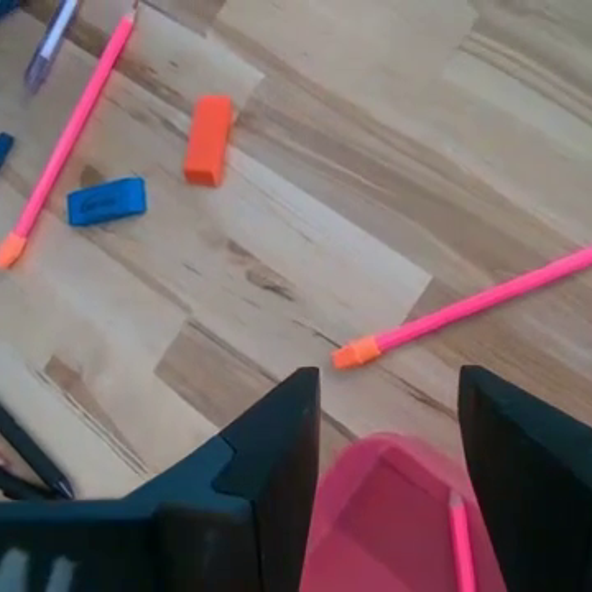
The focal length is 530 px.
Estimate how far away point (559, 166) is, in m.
0.257
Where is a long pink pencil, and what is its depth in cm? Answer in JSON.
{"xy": [365, 347], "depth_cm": 26.6}
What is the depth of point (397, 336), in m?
0.265
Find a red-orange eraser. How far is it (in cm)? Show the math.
Pixel: (212, 114)
Edge pixels: (201, 185), (215, 95)
Size in the image = √((215 - 201)² + (185 - 95)²) = 91 px
Actual size ≈ 5.3 cm
Depth = focal length × actual size / size in the image = 530 × 5.3 / 91 = 30.9 cm
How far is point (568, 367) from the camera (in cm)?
24.8
